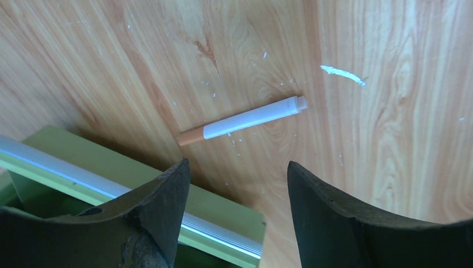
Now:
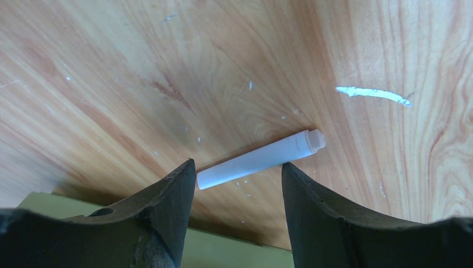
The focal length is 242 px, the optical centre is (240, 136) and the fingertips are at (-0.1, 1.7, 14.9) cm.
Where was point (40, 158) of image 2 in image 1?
[65, 97]
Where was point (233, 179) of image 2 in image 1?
[230, 136]
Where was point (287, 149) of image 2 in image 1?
[279, 111]
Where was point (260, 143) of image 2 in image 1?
[260, 103]
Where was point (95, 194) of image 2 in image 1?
[100, 140]
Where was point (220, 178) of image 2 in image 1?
[220, 134]
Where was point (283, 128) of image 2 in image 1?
[279, 93]
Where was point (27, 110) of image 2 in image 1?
[78, 48]
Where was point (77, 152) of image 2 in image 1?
[103, 94]
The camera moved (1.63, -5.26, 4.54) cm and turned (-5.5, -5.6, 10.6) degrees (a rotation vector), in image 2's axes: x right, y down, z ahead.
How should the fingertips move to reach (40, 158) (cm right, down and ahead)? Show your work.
In image 1: (65, 97)
Lens distortion: small
Corrected for the turn = (65, 97) rotated by (5.5, 5.6, -10.6) degrees = (91, 106)
Parallax in y = 106 - 158 = -52 px
Pixels from centre = 106 - 136 = -30 px
Depth = (focal length × move down - pixels from centre × move ahead) / parallax = (242 × (-5.26) - (-30) × 4.54) / (-52) = (-1272.92 - (-136.2)) / (-52) = -1136.72 / (-52) = 21.9 cm
Right of the camera ≈ -18.4 cm
Down from the camera ≈ 2.1 cm
Offset = (right, down, depth) - fingertips = (-18.4, 2.1, 21.9) - (-0.1, 1.7, 14.9) = (-18.3, 0.4, 7.0) cm
If I closed now, would that point be between the fingertips? no
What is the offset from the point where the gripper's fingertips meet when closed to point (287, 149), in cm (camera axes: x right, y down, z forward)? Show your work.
In image 1: (279, 111)
Lens distortion: small
Corrected for the turn = (279, 111) rotated by (5.5, 5.6, -10.6) degrees = (297, 77)
Parallax in y = 77 - 149 = -72 px
Pixels from centre = 77 - 136 = -59 px
Depth = (focal length × move down - pixels from centre × move ahead) / parallax = (242 × (-5.26) - (-59) × 4.54) / (-72) = (-1272.92 - (-267.86)) / (-72) = -1005.06 / (-72) = 14.0 cm
Right of the camera = (x - centre x) × depth / focal length = (287 - 240) × 14.0 / 242 = 2.7 cm
Down from the camera = (y - centre y) × depth / focal length = (149 - 136) × 14.0 / 242 = 0.8 cm
Offset = (right, down, depth) - fingertips = (2.7, 0.8, 14.0) - (-0.1, 1.7, 14.9) = (2.8, -0.9, -0.9) cm
If I closed now, would that point be between the fingertips? maybe
